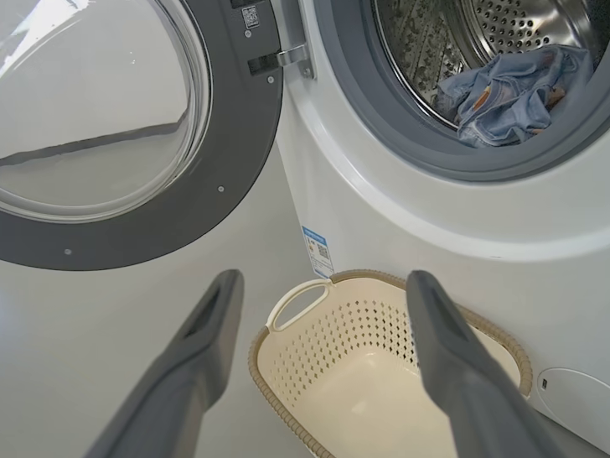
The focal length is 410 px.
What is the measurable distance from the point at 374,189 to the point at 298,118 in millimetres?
138

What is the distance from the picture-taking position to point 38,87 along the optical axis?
367 millimetres

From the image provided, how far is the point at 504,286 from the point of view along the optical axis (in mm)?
393

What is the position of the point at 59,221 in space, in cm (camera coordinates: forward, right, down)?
(43.7, -26.0, -0.7)

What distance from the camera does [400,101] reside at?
466mm

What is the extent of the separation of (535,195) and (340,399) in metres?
0.368

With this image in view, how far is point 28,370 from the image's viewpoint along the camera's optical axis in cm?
72.5

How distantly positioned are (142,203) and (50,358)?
448mm

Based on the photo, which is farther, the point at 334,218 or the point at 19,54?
the point at 334,218

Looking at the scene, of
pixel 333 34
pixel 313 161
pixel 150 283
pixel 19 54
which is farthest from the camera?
pixel 150 283

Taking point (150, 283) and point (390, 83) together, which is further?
point (150, 283)

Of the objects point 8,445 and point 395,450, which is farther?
point 8,445

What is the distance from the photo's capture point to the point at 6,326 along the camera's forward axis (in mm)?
858

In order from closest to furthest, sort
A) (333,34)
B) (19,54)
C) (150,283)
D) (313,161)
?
(19,54)
(333,34)
(313,161)
(150,283)

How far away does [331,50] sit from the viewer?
0.448 meters

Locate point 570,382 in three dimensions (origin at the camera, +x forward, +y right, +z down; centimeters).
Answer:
(38.7, 25.5, 14.7)

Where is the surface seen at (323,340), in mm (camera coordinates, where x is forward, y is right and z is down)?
(568, 28, 154)

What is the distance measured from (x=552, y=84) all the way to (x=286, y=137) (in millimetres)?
329

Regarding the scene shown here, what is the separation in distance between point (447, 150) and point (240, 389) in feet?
1.412

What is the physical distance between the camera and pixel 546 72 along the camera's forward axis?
40.4 centimetres

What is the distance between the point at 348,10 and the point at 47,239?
424 mm

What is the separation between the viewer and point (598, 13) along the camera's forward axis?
0.491 m

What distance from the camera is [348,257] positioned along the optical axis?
615 millimetres
